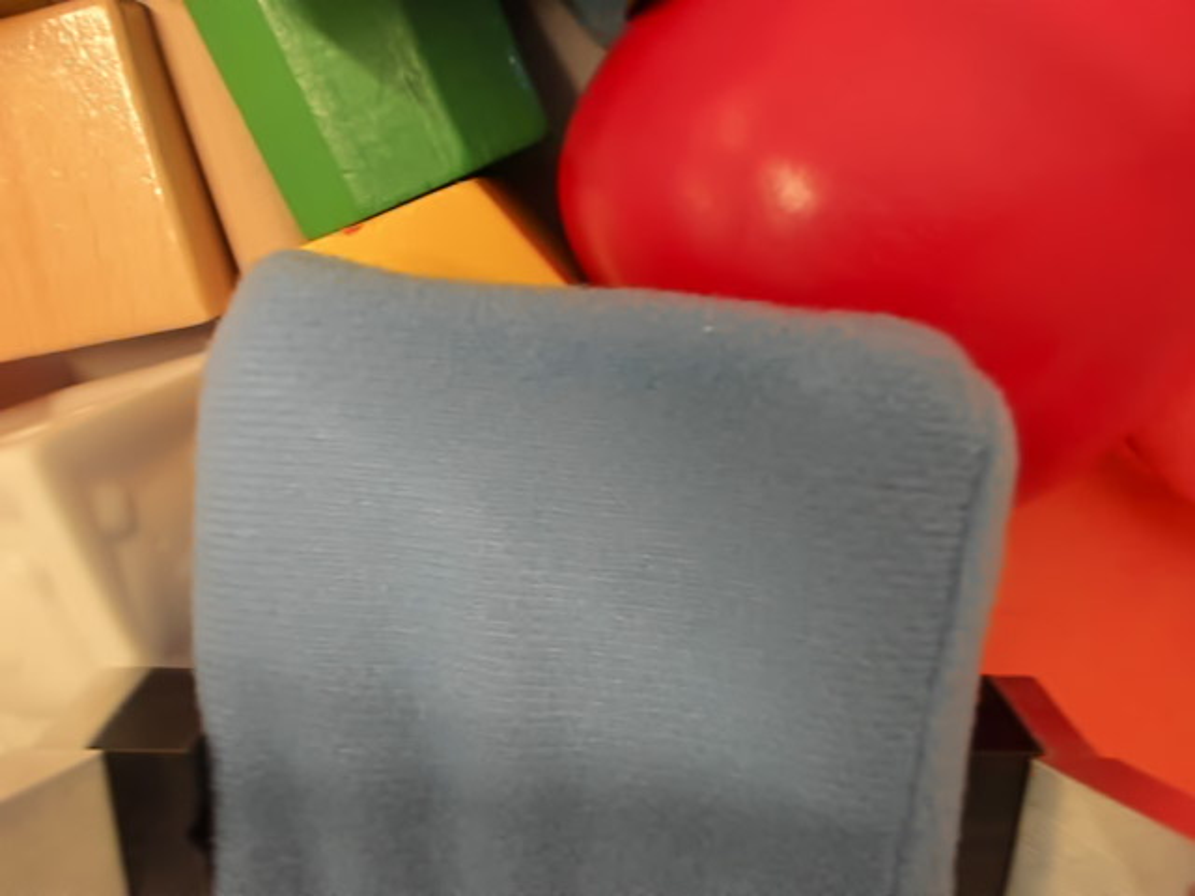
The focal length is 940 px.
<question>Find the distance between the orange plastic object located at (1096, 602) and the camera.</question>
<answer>14.0 cm</answer>
